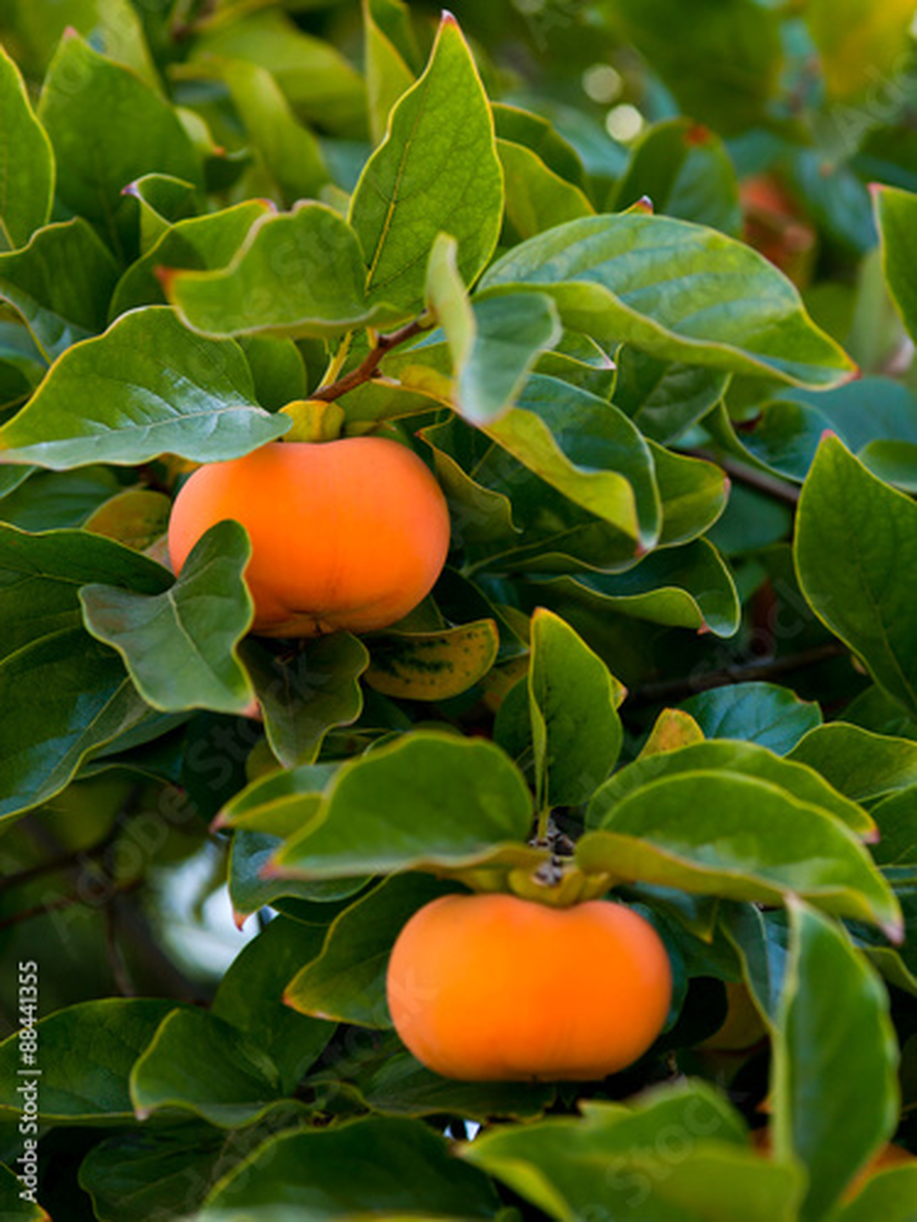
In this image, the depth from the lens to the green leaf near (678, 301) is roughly 0.581 m.
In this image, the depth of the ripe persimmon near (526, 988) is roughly 0.542 m.
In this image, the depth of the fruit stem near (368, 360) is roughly 0.621 m.
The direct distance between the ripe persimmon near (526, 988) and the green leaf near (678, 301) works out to 0.187 m.
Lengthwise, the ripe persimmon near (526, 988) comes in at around 0.072 m.
